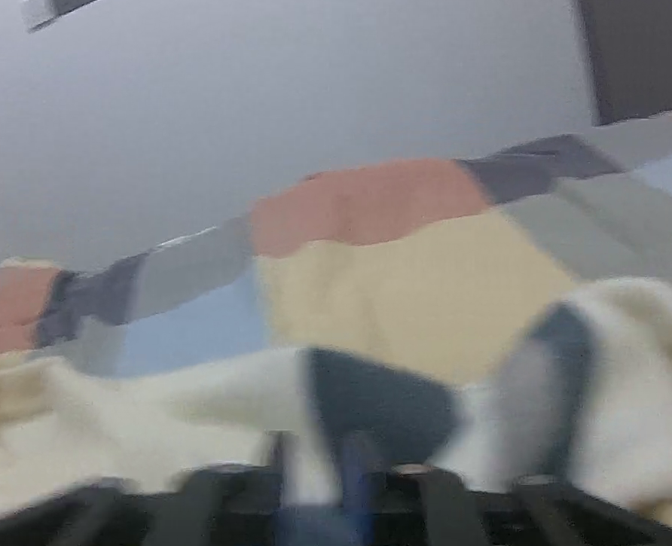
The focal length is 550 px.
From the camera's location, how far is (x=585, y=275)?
0.390 meters

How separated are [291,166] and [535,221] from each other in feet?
4.125

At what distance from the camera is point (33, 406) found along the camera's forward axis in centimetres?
40.7

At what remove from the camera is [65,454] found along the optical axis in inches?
13.08

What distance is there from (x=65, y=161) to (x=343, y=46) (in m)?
0.910

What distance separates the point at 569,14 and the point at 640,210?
4.830 feet

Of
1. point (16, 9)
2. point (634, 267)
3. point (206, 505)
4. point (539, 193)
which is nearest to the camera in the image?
point (206, 505)

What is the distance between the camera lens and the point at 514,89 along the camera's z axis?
1.665 meters

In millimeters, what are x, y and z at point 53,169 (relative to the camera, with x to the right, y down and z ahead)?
(-870, -335, 1560)

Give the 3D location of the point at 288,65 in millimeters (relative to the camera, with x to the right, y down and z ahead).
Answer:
(-135, -608, 1554)

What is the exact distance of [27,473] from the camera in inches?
13.09

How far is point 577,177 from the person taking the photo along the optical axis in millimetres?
544

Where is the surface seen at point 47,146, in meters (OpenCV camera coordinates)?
(-0.884, -0.404, 1.531)

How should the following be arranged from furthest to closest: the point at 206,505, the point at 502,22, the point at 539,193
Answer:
the point at 502,22, the point at 539,193, the point at 206,505

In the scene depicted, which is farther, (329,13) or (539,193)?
(329,13)

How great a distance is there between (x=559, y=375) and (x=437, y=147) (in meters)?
1.529

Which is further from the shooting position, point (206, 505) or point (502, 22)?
point (502, 22)

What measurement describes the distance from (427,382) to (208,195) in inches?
57.98

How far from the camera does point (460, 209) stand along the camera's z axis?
544mm

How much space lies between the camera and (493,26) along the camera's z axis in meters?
1.576

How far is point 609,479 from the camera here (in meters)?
0.232

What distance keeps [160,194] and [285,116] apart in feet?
1.473

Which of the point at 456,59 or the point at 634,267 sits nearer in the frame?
the point at 634,267
